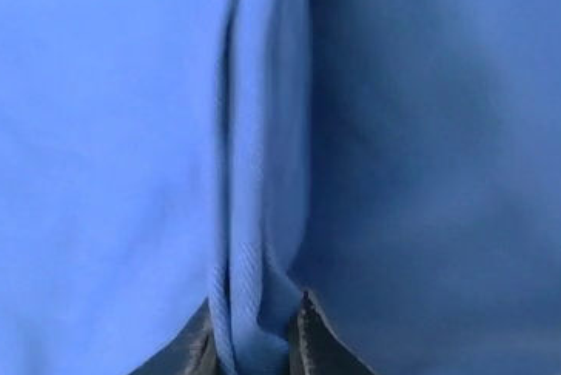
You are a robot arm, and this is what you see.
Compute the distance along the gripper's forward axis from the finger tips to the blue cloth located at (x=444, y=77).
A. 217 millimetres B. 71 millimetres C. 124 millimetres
B
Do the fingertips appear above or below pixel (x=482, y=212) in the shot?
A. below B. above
A
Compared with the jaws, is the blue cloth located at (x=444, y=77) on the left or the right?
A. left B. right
B
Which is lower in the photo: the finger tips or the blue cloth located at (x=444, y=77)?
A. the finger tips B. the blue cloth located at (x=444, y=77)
A
